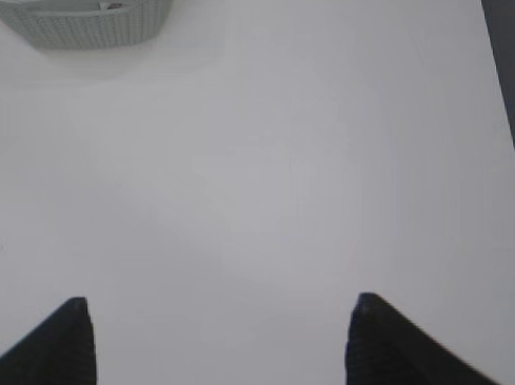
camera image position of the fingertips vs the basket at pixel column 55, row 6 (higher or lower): lower
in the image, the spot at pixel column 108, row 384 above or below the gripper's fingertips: below
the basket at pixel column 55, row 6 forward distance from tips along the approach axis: 28.7 cm
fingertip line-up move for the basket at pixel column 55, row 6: left 10.8 cm and up 4.7 cm
